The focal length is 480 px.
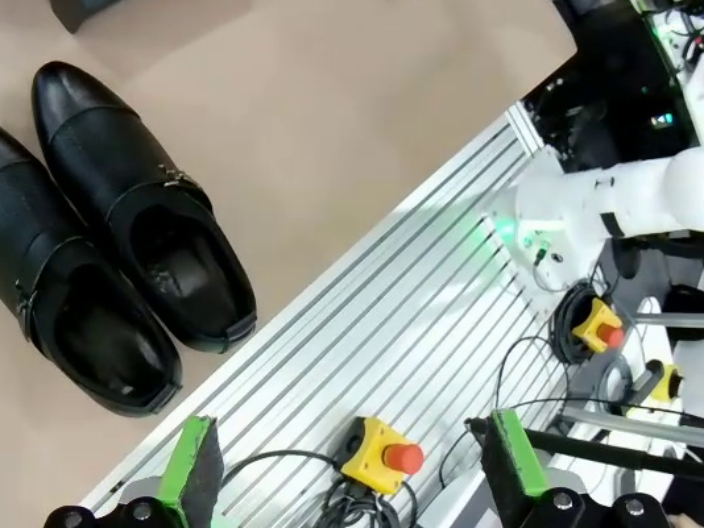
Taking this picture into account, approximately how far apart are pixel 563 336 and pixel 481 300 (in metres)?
0.215

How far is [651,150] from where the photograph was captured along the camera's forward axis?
7.380 ft

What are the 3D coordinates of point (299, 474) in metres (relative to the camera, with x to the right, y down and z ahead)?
(-0.067, 0.268, 0.567)

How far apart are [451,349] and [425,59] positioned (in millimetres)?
414

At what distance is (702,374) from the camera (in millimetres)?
2210

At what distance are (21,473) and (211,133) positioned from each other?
33.7 centimetres

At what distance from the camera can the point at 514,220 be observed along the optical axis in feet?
2.488

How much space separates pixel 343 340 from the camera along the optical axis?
0.615 metres

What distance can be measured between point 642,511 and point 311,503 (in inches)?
22.16

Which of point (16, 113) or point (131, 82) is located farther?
point (131, 82)

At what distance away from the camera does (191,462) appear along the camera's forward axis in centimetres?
11.2

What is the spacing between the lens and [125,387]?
10.87 inches

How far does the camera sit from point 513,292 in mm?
778

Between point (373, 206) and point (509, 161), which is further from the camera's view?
point (509, 161)

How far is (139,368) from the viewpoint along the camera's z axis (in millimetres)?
281

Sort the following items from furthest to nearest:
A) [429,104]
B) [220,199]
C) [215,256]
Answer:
1. [429,104]
2. [220,199]
3. [215,256]

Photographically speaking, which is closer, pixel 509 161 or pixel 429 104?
pixel 429 104

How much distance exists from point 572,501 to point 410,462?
476 mm

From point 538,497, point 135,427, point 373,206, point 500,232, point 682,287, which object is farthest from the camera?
point 682,287

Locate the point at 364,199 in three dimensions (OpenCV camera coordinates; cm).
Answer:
(1.3, -6.5, 47.8)

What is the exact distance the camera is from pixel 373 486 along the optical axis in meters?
0.554

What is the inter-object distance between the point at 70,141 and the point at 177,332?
0.531 feet

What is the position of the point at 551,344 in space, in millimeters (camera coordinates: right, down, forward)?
(369, 145, 823)
